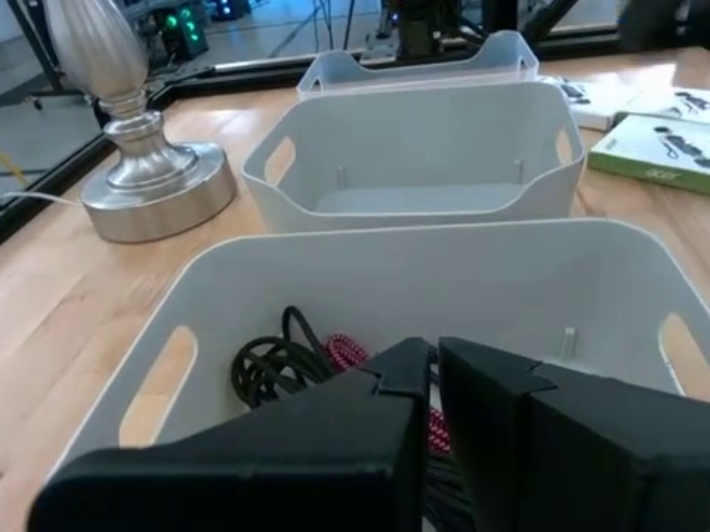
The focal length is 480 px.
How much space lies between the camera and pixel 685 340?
0.751ft

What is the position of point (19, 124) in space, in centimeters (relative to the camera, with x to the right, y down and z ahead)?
(-217.1, -91.8, 322.4)

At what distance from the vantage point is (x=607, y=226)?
18.8cm

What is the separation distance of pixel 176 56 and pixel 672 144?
12.930 ft

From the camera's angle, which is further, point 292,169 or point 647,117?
point 647,117

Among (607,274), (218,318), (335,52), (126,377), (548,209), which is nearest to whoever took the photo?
(126,377)

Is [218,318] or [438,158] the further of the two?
[438,158]

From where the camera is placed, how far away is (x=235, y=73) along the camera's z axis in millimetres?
708

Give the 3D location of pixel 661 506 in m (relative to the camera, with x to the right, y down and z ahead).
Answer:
(0.027, 0.021, 0.040)

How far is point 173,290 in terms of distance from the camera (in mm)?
199

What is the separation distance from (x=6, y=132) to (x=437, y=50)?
11.340ft

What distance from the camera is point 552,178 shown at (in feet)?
0.769

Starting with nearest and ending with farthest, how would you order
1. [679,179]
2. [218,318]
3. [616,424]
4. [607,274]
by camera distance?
[616,424], [607,274], [218,318], [679,179]

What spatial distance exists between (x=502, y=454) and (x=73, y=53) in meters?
0.396

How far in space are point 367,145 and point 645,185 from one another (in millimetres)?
212

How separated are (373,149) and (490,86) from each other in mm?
99

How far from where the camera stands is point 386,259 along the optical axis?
0.212 meters

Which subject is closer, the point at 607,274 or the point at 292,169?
the point at 607,274

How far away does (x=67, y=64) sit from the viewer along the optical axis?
1.166 feet

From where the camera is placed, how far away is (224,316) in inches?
8.64

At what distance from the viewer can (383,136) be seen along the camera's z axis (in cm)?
37.2

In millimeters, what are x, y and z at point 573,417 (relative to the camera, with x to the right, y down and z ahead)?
(25, 17, 53)

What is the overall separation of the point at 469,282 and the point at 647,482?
0.576 feet
